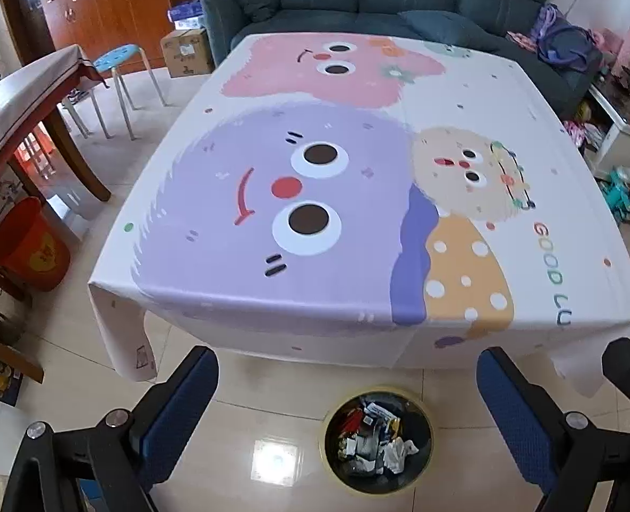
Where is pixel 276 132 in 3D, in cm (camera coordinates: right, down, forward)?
(-5.2, -16.0, 40.3)

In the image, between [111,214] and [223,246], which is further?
[111,214]

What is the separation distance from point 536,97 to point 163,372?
1178 mm

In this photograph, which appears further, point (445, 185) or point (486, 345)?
point (445, 185)

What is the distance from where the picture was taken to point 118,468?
0.05 metres

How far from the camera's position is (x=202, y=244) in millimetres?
310

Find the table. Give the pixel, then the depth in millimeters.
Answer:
(452, 123), 412 millimeters

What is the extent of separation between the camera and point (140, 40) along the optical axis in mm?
1814

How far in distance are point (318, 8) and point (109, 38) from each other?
1668 mm

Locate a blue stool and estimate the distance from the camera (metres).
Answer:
(118, 58), 1.197 metres

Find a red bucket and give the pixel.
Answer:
(25, 245)

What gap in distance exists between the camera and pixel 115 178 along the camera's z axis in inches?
53.09

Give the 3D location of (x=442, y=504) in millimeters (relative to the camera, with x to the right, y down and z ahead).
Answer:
(321, 658, 635)

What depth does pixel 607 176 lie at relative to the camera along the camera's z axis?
1.17 meters

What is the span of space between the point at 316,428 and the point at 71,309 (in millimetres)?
986

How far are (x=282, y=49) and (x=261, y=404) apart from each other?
0.86 m

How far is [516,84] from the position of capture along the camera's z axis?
1.654 ft

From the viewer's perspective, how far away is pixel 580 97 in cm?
114.5

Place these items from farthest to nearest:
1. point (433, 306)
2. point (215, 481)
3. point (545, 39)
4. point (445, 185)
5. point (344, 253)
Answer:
point (545, 39) → point (215, 481) → point (445, 185) → point (344, 253) → point (433, 306)

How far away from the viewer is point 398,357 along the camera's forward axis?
35.4 centimetres

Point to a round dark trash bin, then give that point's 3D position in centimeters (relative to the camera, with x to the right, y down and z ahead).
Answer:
(377, 440), at (13.2, 41.2, 64.0)
